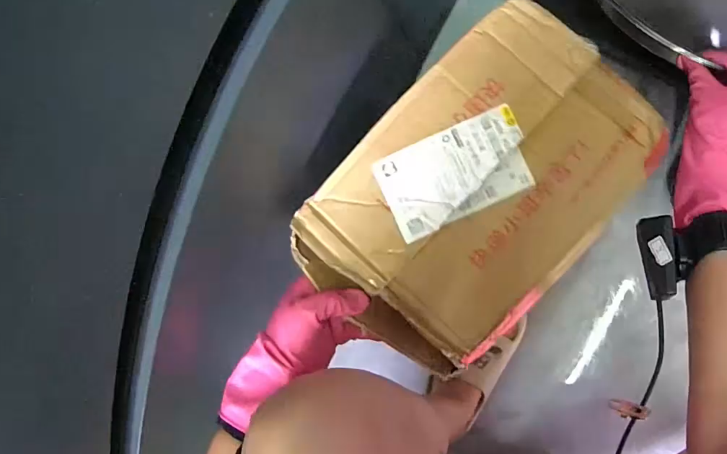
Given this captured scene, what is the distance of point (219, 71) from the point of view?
263mm

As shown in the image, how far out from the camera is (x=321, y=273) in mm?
404

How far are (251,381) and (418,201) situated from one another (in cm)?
21.9

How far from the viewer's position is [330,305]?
1.257 feet

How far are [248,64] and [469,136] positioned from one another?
0.643 feet

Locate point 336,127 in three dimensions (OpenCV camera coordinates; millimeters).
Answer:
(-25, -88, 387)

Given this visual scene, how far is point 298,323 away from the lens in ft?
1.219

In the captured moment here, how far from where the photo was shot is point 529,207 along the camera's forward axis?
0.365 metres

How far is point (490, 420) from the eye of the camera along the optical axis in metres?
0.608

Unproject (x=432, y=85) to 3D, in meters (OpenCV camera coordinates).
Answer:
(0.057, -0.122, 0.365)

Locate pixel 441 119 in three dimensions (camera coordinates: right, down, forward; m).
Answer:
(0.065, -0.092, 0.367)

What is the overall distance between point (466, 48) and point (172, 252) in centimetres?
28.8

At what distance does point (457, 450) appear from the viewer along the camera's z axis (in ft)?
2.054

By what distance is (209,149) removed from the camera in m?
0.268

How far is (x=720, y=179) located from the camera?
26.7 centimetres

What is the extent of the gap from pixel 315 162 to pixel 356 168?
0.038 m
